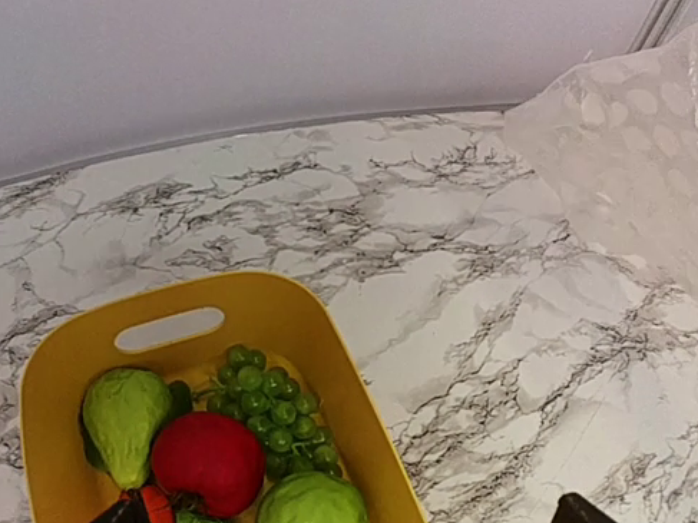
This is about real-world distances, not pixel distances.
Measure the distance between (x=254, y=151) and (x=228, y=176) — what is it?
49mm

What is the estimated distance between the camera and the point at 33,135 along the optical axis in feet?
1.53

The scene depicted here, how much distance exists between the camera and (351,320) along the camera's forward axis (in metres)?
0.43

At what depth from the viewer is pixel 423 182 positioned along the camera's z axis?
0.55m

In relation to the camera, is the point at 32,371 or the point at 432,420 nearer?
the point at 32,371

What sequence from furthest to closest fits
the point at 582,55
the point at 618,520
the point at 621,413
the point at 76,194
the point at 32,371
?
the point at 582,55
the point at 76,194
the point at 621,413
the point at 618,520
the point at 32,371

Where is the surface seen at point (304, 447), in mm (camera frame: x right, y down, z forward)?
(-33, 139, 343)

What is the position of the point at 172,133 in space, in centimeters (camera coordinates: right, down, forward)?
(-21.3, -15.5, 54.6)

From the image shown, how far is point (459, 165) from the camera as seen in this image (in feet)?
1.88

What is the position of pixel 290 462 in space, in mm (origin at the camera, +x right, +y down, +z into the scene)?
(-43, 145, 329)

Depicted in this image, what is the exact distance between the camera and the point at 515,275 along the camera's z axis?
0.49 m

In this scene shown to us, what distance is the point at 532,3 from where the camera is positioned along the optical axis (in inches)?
21.18

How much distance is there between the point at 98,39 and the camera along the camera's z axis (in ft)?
1.34

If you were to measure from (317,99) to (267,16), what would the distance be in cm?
13.8

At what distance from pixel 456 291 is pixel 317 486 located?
249 mm

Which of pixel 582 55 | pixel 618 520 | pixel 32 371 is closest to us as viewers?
pixel 32 371

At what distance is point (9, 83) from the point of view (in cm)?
40.1

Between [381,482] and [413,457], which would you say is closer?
[381,482]

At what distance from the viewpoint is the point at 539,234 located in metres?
0.53

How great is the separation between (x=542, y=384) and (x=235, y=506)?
297 mm

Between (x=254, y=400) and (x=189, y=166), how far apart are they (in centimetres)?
29.2

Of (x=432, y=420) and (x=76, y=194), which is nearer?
(x=432, y=420)

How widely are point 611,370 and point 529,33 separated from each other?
446 millimetres
